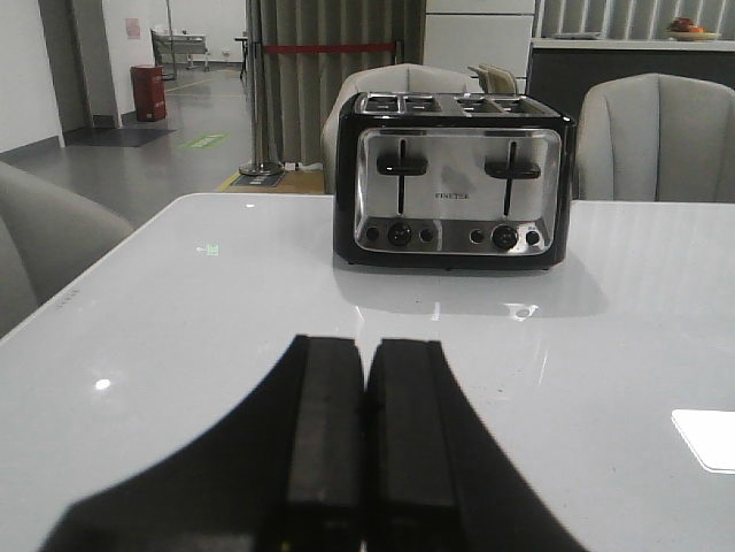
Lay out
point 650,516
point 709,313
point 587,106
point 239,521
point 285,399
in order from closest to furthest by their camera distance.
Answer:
point 239,521 → point 285,399 → point 650,516 → point 709,313 → point 587,106

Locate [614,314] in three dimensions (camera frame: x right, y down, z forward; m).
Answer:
(0.241, 0.063, 0.555)

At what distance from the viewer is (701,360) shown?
1.565 ft

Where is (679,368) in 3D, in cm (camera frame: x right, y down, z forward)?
(25.5, 9.7, 46.5)

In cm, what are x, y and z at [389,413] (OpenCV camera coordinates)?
(0.3, 2.5, 8.7)

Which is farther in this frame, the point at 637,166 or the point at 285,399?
the point at 637,166

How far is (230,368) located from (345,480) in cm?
40.6

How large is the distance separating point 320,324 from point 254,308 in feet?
0.25

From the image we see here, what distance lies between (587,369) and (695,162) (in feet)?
3.52

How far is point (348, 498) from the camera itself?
71 millimetres

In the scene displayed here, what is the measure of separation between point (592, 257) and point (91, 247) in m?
0.62

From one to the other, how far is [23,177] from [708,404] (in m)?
0.74

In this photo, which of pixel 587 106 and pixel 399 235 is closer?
pixel 399 235

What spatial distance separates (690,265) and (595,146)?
0.65 meters

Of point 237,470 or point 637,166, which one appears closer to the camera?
point 237,470

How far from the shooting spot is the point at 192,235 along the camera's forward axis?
74.8 cm

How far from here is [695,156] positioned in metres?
1.32

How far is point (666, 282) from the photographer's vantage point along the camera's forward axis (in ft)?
2.05

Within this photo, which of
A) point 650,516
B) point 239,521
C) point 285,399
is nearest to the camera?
point 239,521

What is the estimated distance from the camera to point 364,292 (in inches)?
23.29

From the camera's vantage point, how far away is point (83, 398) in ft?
1.39

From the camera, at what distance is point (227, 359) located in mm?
471

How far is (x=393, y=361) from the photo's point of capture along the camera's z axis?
0.337 feet
